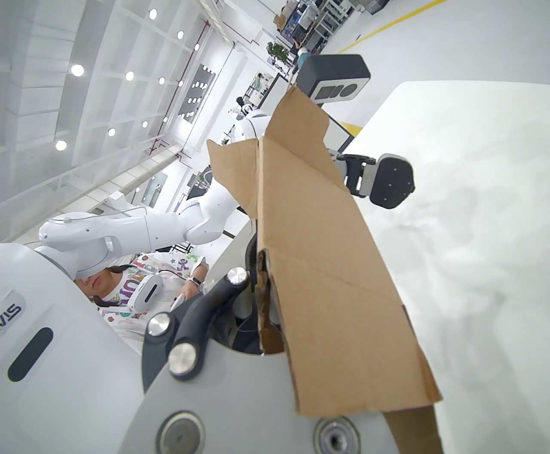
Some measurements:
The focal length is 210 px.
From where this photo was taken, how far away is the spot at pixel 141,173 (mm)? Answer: The z-distance from the camera to the spot at pixel 141,173 is 5893 mm.
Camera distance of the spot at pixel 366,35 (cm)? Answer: From where the picture was taken, the spot at pixel 366,35 is about 264.4 cm away.
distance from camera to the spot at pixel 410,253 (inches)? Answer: The depth of the spot at pixel 410,253 is 11.5 in.
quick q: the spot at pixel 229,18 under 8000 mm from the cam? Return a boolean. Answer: true
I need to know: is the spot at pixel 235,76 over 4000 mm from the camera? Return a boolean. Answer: true
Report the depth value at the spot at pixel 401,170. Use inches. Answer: Seen from the camera, the spot at pixel 401,170 lies at a depth of 8.1 in.
